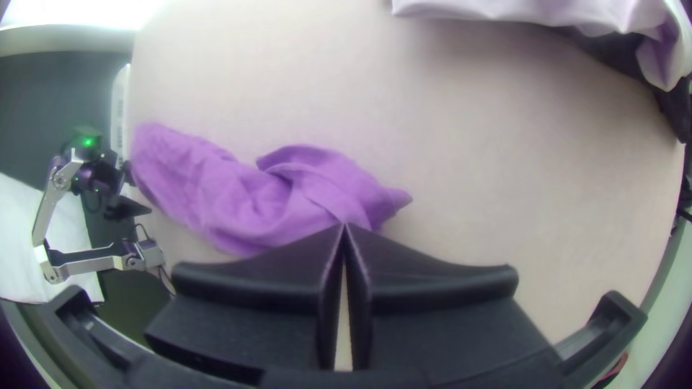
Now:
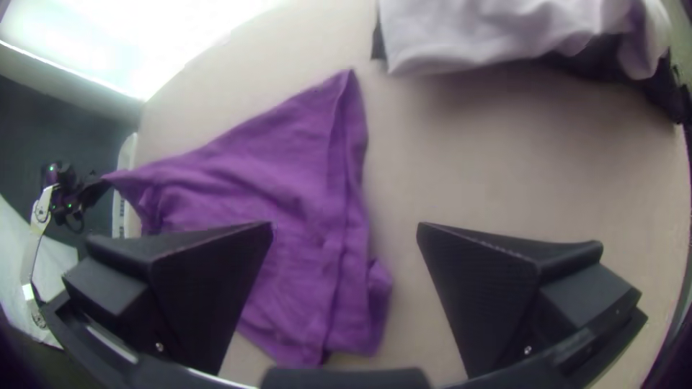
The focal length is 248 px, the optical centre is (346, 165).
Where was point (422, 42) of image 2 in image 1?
out of view
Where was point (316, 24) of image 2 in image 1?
out of view
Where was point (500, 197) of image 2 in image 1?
[489, 153]
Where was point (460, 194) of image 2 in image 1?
[450, 142]
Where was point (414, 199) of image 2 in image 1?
[404, 140]
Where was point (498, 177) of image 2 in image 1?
[490, 133]
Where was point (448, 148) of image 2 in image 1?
[445, 94]
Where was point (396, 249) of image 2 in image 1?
[383, 186]
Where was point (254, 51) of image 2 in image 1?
out of view
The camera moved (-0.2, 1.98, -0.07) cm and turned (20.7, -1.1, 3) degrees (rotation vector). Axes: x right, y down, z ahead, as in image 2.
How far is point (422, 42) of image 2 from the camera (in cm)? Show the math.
In image 1: out of view, so can't triangulate
Depth by eye ~ 15.0 cm
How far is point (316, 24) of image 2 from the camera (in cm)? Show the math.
In image 1: out of view, so can't triangulate
Depth by eye ~ 27.7 cm
